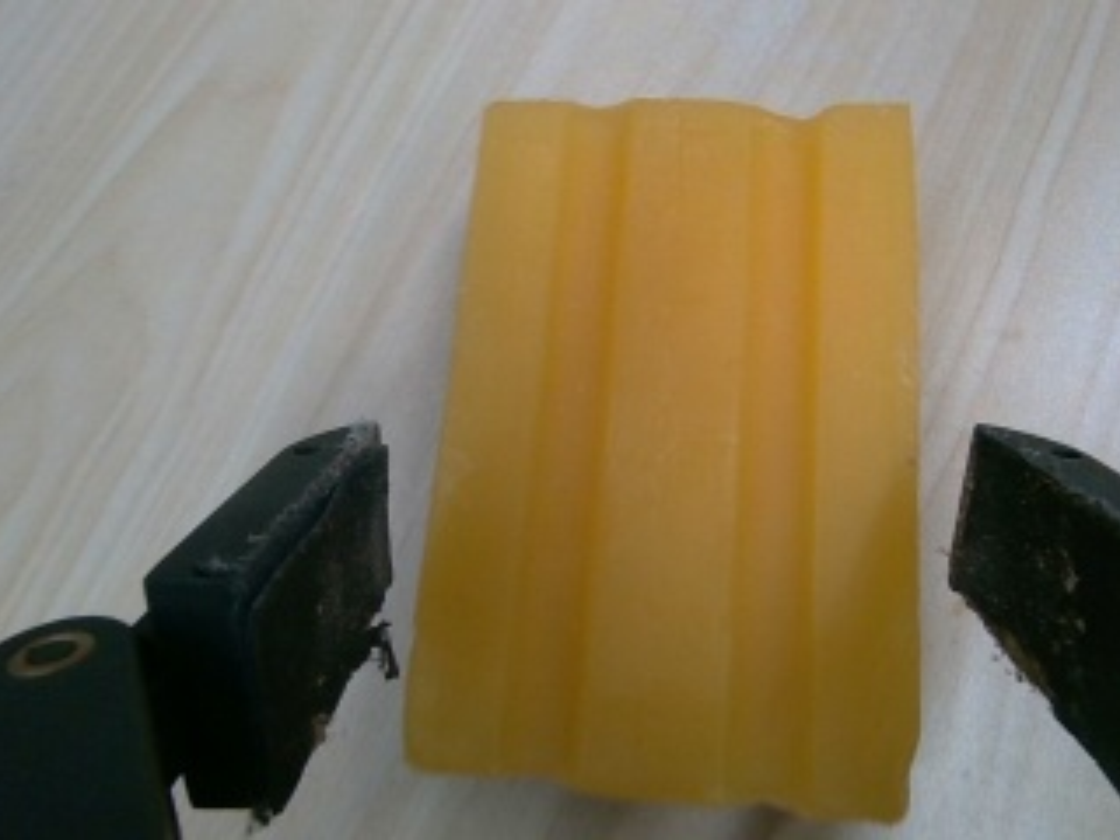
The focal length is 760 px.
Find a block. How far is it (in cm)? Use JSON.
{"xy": [677, 460], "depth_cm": 10.9}
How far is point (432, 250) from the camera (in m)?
0.156
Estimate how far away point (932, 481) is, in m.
0.135
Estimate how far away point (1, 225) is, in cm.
16.9
